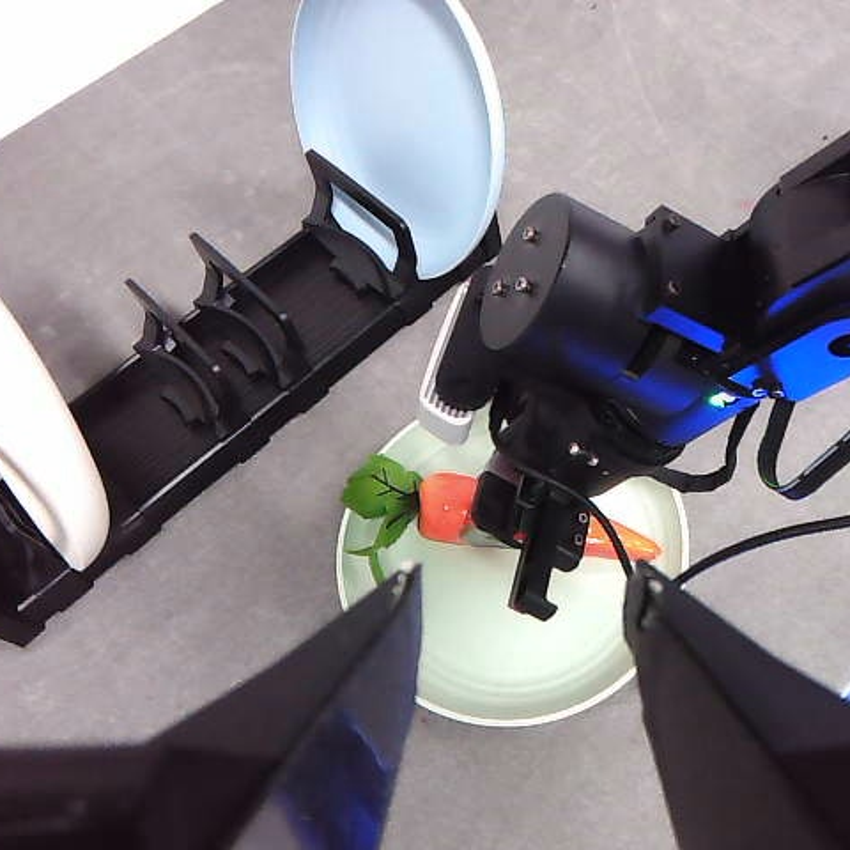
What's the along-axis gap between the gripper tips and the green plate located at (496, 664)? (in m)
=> 0.255
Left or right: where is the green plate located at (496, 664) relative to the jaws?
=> left
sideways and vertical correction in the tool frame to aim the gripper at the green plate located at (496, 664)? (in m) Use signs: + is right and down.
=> [-0.017, 0.207]
